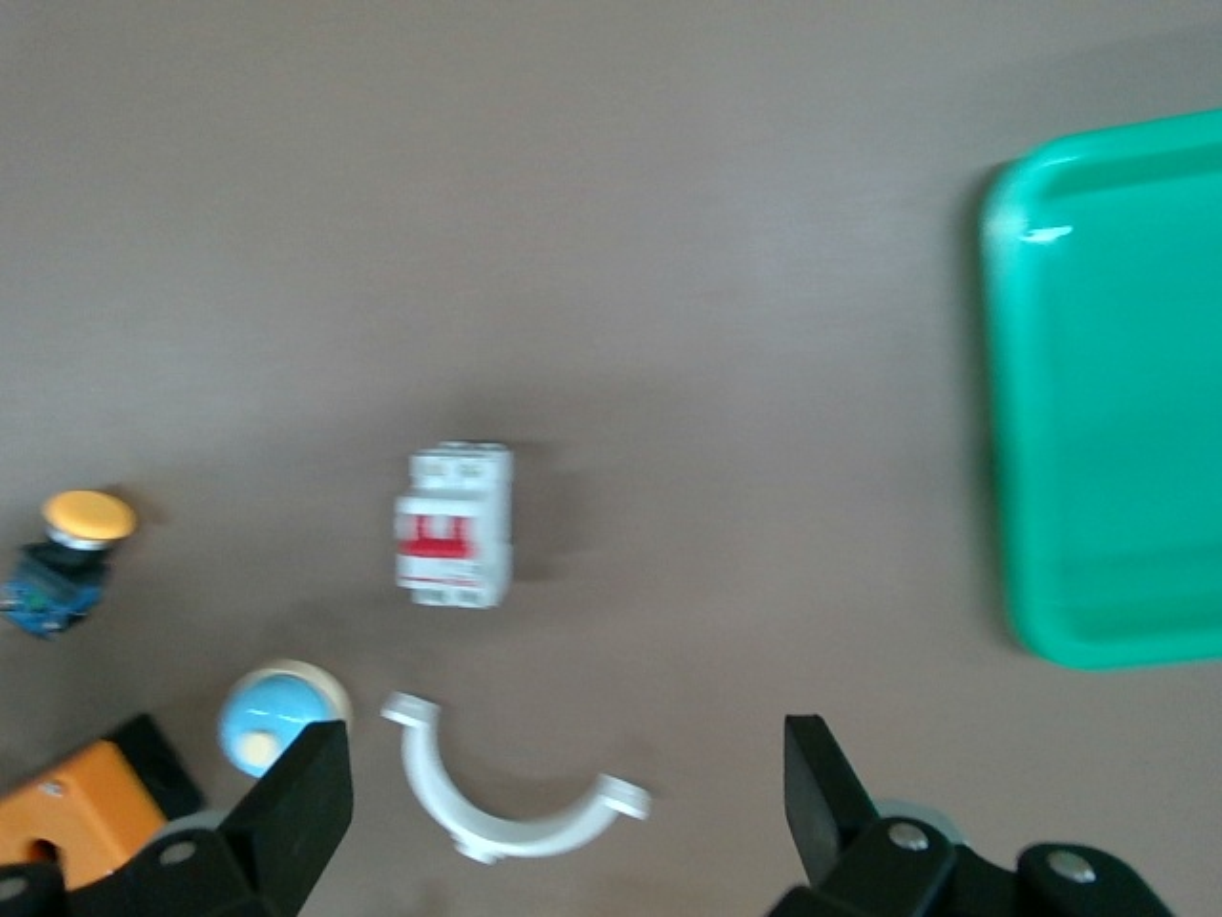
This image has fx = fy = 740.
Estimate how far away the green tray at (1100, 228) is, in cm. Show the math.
Real size: about 26.3 cm
Edge pixels: (1101, 130), (1101, 667)
Size in the image = 667 - 130 = 537 px
Depth = focal length * real size / size in the image = 740 * 26.3 / 537 = 36.2 cm
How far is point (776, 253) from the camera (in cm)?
37.7
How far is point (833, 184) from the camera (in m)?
0.369
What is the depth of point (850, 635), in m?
0.410
